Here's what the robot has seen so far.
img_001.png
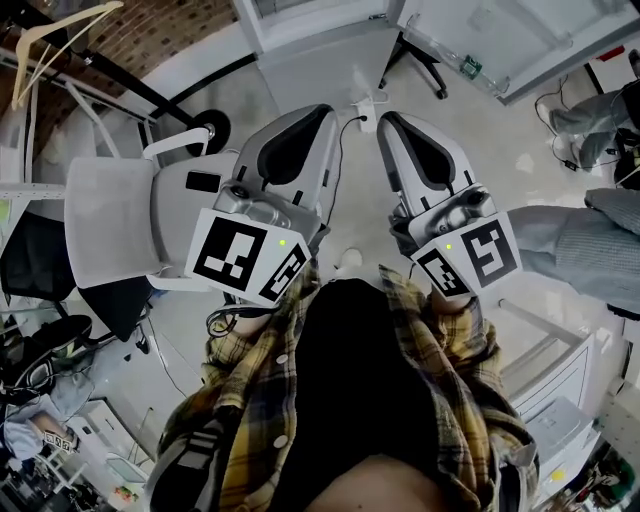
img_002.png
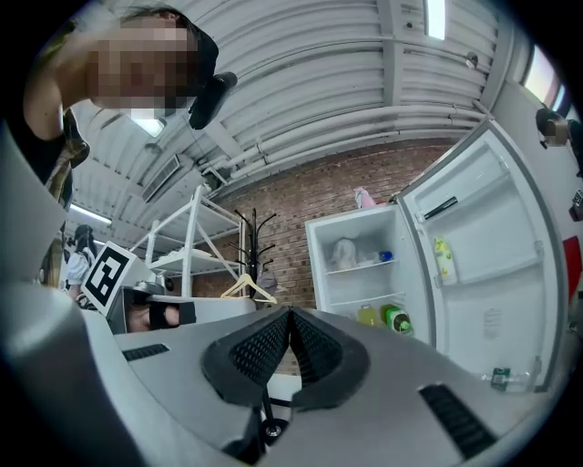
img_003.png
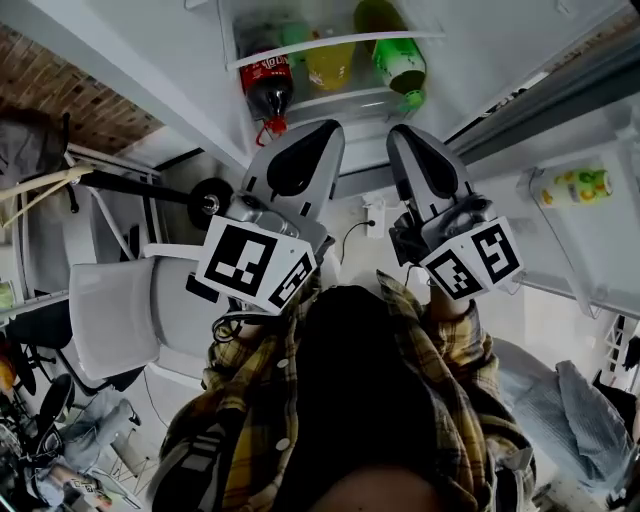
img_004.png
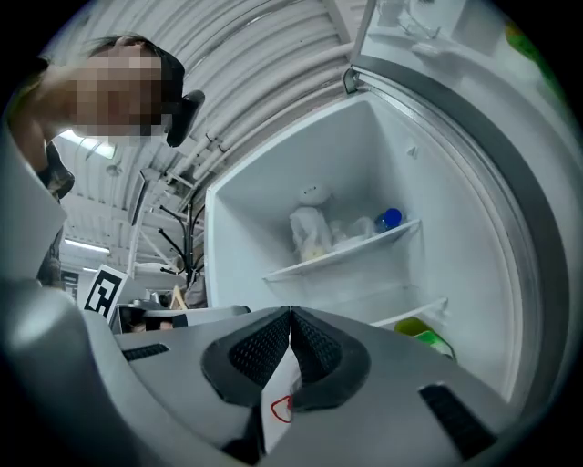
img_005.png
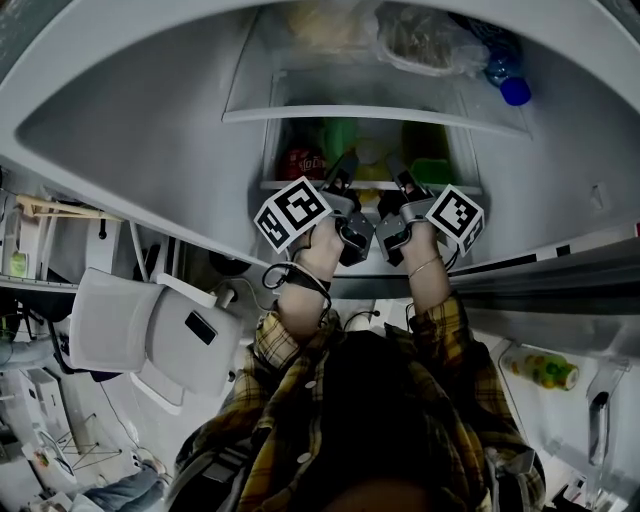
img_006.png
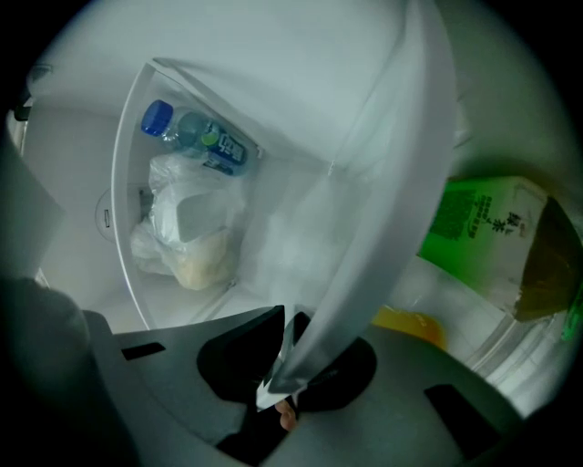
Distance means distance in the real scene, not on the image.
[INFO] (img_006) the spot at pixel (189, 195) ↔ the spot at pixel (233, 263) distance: 0.25m.
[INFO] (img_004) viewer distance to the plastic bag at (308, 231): 0.44m.
